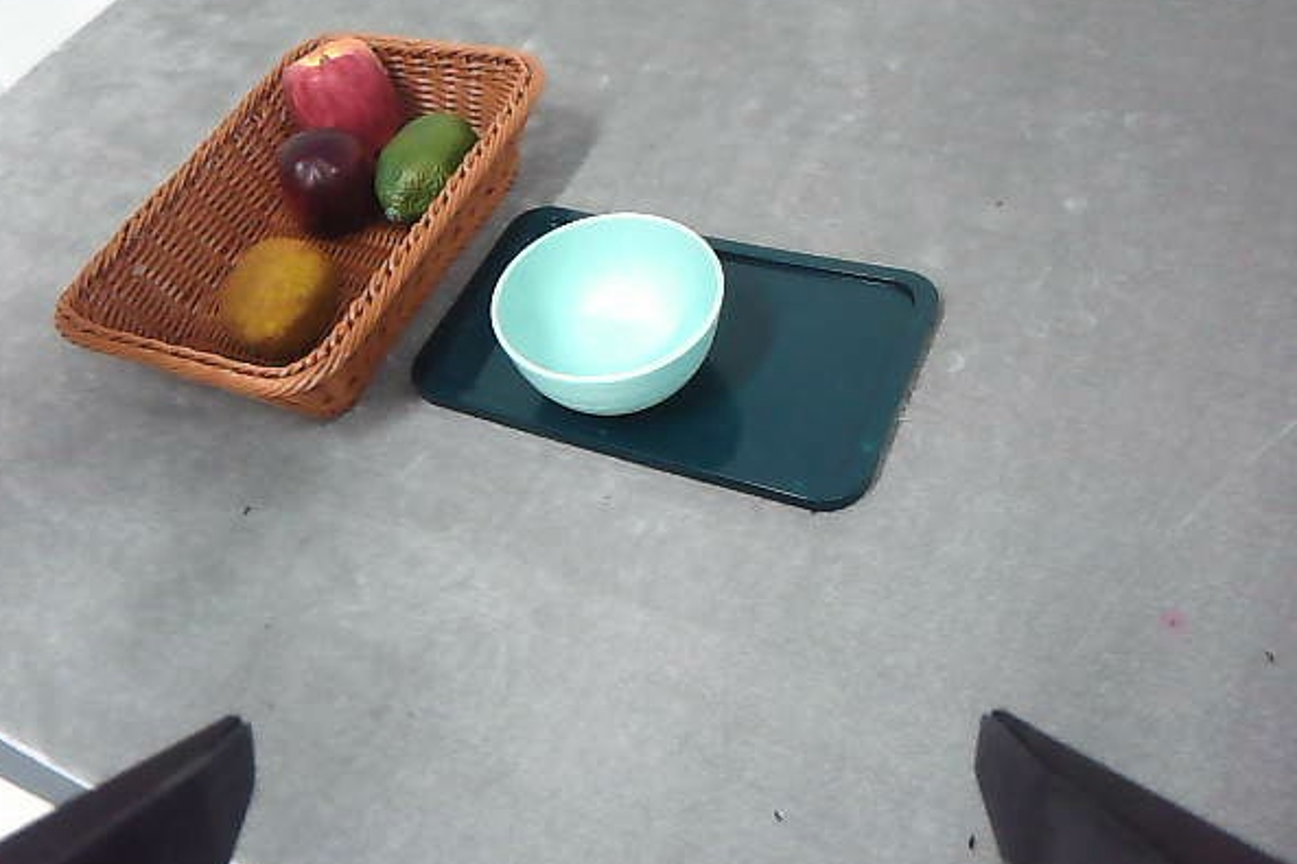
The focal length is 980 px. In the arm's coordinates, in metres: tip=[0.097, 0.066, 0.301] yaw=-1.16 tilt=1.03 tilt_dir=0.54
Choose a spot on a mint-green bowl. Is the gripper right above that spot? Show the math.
Mint-green bowl: pixel (604, 313)
Where the gripper would land: below the image
Gap right in the image ≈ -0.060 m
Gap up in the image ≈ 0.368 m
Image right, in the arm's axes = (cos(yaw), sin(yaw)) = (cos(-1.16), sin(-1.16)) = (0.399, -0.917)
Image up, in the arm's axes = (-sin(yaw), cos(yaw)) = (0.917, 0.399)
Move = gap right · image right + gap up · image up = -0.060 · (0.399, -0.917) + 0.368 · (0.917, 0.399) = (0.314, 0.202) m
New position = tip + move = (0.097, 0.066) + (0.314, 0.202) = (0.411, 0.268) m
Distance to move = √(0.314² + 0.202²) = 0.373 m
Lined up (within 0.02 m)? 0.373 ≥ 0.02, so no
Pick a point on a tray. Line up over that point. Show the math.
Tray: pixel (788, 412)
Where the gripper would land: below the image
Gap right in the image ≈ 0.033 m
Gap up in the image ≈ 0.298 m
Image right, in the arm's axes = (cos(yaw), sin(yaw)) = (cos(-1.16), sin(-1.16)) = (0.399, -0.917)
Image up, in the arm's axes = (-sin(yaw), cos(yaw)) = (0.917, 0.399)
Move = gap right · image right + gap up · image up = 0.033 · (0.399, -0.917) + 0.298 · (0.917, 0.399) = (0.286, 0.089) m
New position = tip + move = (0.097, 0.066) + (0.286, 0.089) = (0.383, 0.155) m
Distance to move = √(0.286² + 0.089²) = 0.300 m
Lined up to begin with (within 0.02 m)? 0.300 ≥ 0.02, so no
